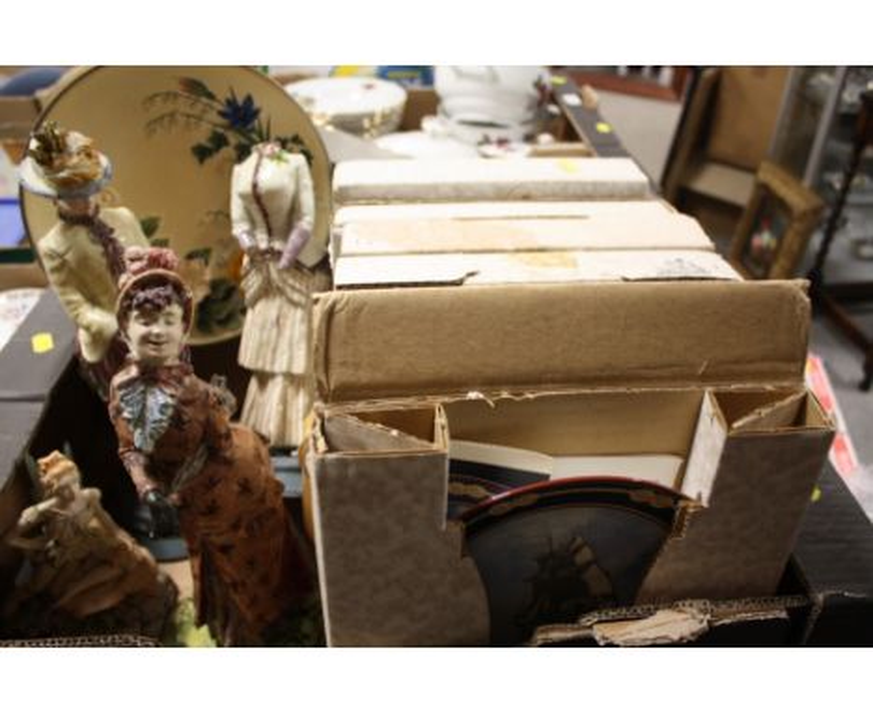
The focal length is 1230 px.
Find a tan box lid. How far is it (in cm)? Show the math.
Location: (556, 338)
Edge pixels: (318, 346), (806, 327)
Size in the image = sqrt((806 - 318)^2 + (346 - 327)^2) = 488 px
True size: about 25.5 cm
Depth = focal length * true size / size in the image = 1230 * 25.5 / 488 = 64.3 cm
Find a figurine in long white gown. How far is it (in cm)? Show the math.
Location: (277, 286)
Edge pixels: (273, 144), (284, 447)
Size in the image = sqrt((284 - 273)^2 + (447 - 144)^2) = 303 px
True size: about 20.9 cm
Depth = focal length * true size / size in the image = 1230 * 20.9 / 303 = 84.8 cm
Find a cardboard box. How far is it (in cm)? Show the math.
Location: (545, 409)
Edge pixels: (310, 473), (799, 379)
Size in the image = sqrt((799 - 310)^2 + (473 - 379)^2) = 498 px
True size: about 25.9 cm
Depth = focal length * true size / size in the image = 1230 * 25.9 / 498 = 64.0 cm
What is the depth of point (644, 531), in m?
0.64
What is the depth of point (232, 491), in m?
0.73
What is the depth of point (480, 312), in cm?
64.1
